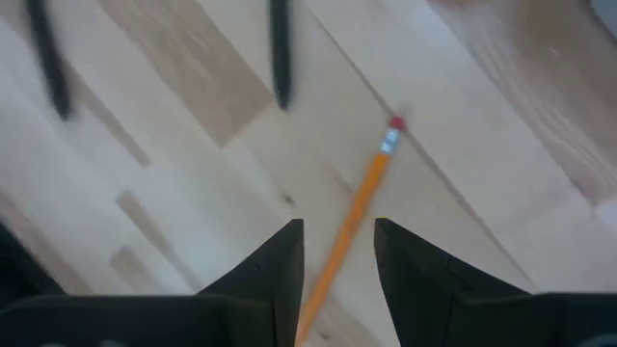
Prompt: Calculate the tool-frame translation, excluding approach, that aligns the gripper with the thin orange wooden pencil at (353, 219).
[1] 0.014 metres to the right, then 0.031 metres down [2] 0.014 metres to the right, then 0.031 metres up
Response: [1] 0.014 metres to the right, then 0.031 metres down

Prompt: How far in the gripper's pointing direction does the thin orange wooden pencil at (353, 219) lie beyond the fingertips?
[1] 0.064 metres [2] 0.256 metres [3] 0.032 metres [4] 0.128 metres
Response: [1] 0.064 metres

